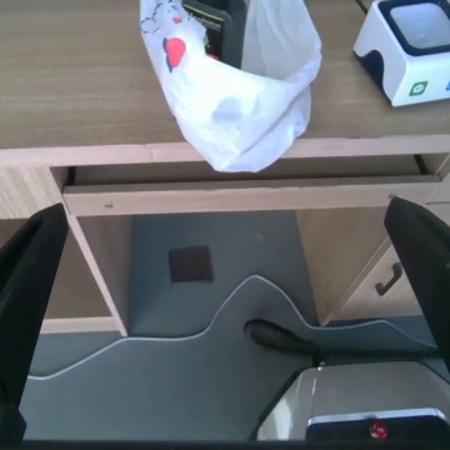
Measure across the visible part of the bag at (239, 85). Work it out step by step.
Actual span ~ 14.5 cm
Edge pixels: (161, 85), (309, 85)
Span in the image = 309 - 161 = 148 px
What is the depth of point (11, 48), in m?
0.532
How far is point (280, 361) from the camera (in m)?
1.008
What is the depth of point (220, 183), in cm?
53.6
